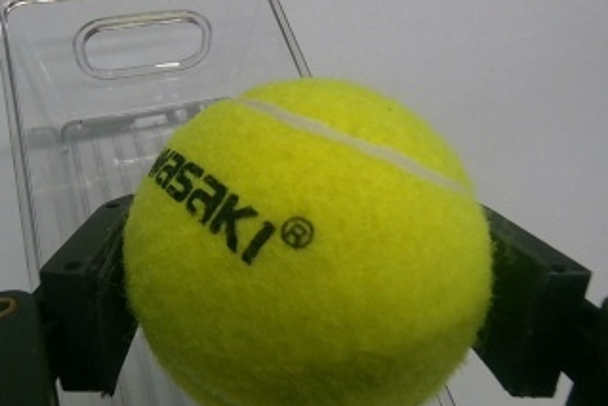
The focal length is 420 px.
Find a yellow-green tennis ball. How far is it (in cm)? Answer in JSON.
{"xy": [305, 252], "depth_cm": 4.4}
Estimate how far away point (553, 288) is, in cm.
6.9
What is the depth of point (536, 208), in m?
0.233
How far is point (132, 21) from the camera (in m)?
0.166
